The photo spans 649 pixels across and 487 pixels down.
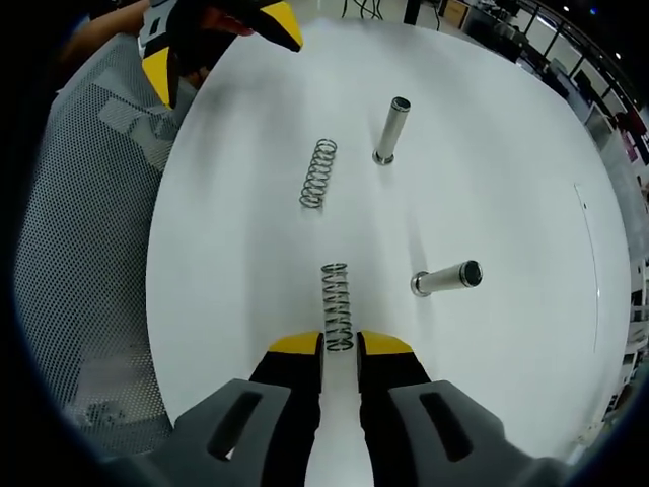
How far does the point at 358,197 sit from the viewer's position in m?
0.144

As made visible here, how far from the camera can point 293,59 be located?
0.202m

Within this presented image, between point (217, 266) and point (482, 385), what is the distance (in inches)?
8.41

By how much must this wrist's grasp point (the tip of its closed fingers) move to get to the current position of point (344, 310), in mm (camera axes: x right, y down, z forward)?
(3, -21, -4)

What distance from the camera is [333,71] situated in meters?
0.191

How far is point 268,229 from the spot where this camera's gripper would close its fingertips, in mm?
84

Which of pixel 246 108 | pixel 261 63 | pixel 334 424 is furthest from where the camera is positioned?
pixel 261 63

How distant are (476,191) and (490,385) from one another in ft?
0.530

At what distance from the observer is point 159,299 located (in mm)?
120

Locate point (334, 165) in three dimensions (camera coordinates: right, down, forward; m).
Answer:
(0.001, -0.055, 0.151)

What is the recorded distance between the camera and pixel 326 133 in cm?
16.1

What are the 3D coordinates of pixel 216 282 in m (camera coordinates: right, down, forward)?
(-0.077, 0.027, 0.126)

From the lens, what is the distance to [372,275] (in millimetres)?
130

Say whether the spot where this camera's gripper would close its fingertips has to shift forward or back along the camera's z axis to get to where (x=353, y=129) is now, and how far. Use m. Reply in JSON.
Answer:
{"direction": "forward", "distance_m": 0.037}

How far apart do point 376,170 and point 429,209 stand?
48 millimetres

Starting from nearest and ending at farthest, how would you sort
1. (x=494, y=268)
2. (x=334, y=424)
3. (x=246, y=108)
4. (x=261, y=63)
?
(x=334, y=424) → (x=494, y=268) → (x=246, y=108) → (x=261, y=63)

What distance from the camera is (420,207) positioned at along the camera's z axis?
144mm

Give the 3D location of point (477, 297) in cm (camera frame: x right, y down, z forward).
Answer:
(10.4, 4.1, 12.6)

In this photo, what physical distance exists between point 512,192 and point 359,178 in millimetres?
158

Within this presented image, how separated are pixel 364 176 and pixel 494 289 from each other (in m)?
0.132

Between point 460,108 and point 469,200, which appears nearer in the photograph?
point 469,200

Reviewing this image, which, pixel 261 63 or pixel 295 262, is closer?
pixel 295 262

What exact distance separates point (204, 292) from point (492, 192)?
0.801ft

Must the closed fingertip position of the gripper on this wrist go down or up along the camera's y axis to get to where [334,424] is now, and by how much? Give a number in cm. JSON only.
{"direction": "down", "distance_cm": 5.7}

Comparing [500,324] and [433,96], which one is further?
[433,96]

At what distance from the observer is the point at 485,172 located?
15.6 centimetres

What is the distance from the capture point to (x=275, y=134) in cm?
16.0
